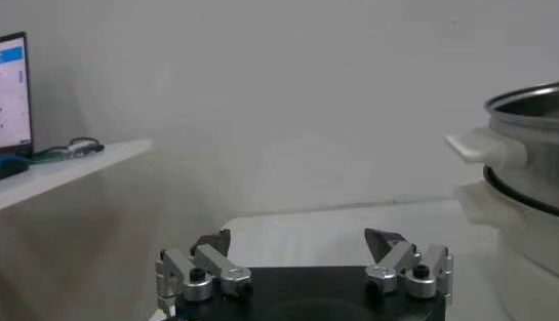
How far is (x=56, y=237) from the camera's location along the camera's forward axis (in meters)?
0.883

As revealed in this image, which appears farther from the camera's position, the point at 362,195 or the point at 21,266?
the point at 21,266

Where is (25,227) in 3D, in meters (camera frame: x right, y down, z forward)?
(-0.681, 0.178, 0.899)

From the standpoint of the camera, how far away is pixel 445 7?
1.870 ft

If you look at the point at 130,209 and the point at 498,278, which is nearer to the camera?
the point at 498,278

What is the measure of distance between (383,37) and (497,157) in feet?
1.287

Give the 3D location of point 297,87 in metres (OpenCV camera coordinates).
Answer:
(0.036, -0.143, 0.659)

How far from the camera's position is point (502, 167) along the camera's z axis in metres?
0.283

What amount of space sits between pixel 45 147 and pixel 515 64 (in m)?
1.017

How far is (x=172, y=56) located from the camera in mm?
695

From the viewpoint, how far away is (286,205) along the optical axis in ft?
2.385

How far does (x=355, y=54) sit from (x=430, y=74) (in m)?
0.139

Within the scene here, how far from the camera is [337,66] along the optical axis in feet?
2.076

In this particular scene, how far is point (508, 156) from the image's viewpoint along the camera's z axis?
10.82 inches

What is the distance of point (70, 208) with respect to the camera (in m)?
0.851

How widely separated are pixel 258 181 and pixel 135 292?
1.532 ft

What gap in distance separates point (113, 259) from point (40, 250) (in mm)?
226

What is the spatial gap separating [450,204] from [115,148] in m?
0.633

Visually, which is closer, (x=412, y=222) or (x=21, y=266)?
(x=412, y=222)

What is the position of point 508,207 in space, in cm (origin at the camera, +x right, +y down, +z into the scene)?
(20.3, 4.2, 29.6)

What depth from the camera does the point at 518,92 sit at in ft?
1.275

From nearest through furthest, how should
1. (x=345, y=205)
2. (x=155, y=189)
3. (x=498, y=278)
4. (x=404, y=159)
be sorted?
(x=498, y=278) < (x=404, y=159) < (x=345, y=205) < (x=155, y=189)

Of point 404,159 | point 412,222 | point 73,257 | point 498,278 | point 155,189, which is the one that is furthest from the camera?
point 73,257
